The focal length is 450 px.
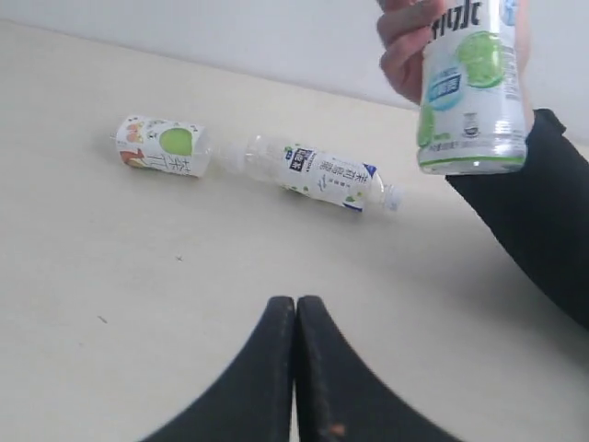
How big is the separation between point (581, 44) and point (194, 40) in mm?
587

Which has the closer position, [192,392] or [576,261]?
[576,261]

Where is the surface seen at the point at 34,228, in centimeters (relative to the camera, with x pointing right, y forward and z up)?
(-32.9, 58.2, -3.2)

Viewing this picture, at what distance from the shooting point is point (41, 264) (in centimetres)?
54.7

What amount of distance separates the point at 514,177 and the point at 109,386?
421 mm

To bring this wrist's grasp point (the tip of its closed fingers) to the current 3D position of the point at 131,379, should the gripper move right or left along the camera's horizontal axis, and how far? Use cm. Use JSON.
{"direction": "left", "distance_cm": 16.4}

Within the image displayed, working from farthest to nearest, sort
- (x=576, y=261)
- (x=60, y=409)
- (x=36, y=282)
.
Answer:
(x=36, y=282) → (x=60, y=409) → (x=576, y=261)

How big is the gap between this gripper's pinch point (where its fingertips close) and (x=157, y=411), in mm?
382

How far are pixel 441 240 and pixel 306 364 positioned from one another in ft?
1.67

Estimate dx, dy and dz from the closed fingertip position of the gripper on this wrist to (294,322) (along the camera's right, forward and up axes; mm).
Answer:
(-1, -20, 8)

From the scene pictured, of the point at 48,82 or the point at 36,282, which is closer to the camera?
the point at 36,282

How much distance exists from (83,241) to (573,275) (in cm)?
53.3

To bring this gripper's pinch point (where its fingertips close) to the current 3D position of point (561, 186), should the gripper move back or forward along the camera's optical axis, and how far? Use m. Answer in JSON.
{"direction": "forward", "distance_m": 0.244}

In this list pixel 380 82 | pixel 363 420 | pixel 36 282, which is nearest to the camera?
pixel 363 420

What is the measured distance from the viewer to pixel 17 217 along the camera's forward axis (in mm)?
593

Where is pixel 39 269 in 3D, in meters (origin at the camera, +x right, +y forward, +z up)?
(-0.301, 0.543, -0.077)

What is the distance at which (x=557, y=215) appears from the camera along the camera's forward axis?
0.37 metres

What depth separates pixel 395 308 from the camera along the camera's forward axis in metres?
0.51

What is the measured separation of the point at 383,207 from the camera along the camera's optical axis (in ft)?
1.96

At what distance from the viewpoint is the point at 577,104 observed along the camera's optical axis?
2.132 feet

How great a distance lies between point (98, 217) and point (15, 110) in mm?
296

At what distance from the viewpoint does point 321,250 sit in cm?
55.7

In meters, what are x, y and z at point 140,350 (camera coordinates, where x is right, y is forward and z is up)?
(-0.160, 0.478, -0.153)

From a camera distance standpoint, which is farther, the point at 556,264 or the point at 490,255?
the point at 490,255

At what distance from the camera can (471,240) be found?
56.4cm

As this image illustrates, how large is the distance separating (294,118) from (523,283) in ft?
1.31
